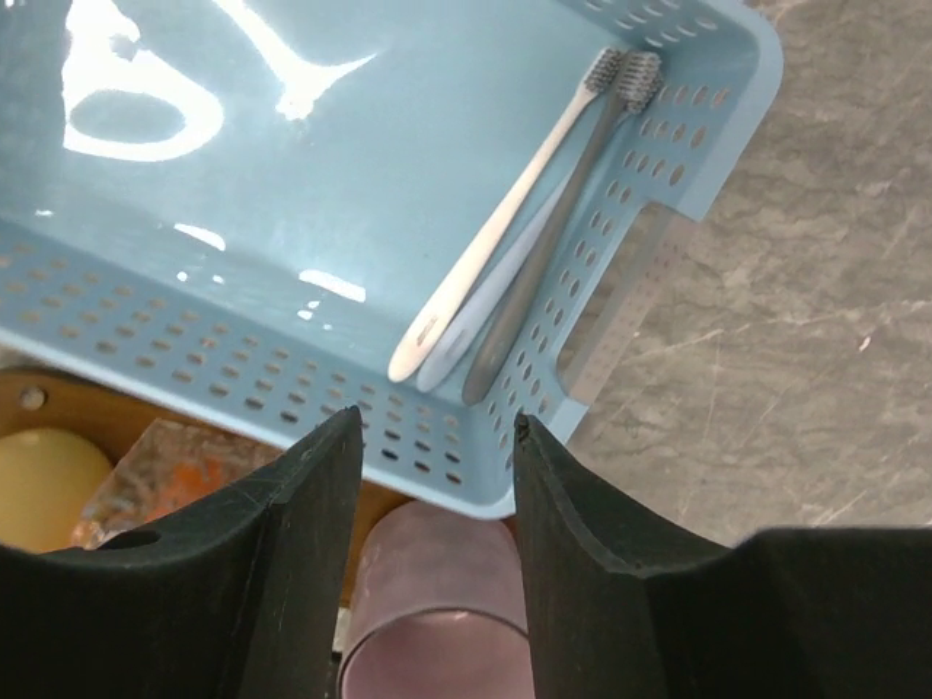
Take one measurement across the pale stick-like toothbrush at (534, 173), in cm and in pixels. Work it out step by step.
Real span ≈ 18.1 cm
Edges: (391, 379), (620, 51)
Apparent span = √((620 - 391)² + (379 - 51)²) = 400 px
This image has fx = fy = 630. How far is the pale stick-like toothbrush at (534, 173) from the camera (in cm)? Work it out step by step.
Distance = focal length × real span / apparent span = 630 × 18.1 / 400 = 28.5 cm
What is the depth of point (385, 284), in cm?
31.0
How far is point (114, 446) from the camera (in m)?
0.307
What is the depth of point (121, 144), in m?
0.279
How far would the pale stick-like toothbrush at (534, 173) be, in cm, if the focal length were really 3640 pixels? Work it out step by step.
Distance = focal length × real span / apparent span = 3640 × 18.1 / 400 = 164.7 cm
